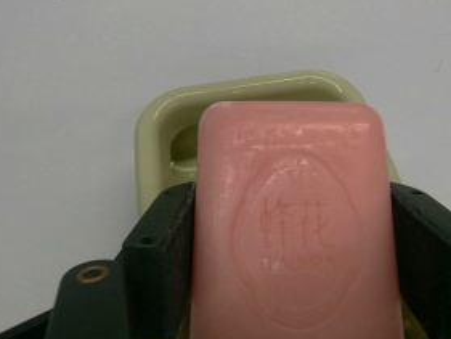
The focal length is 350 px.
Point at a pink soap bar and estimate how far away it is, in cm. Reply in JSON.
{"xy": [296, 307], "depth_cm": 7.6}
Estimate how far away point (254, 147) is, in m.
0.085
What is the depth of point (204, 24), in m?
0.186
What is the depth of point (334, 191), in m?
0.083
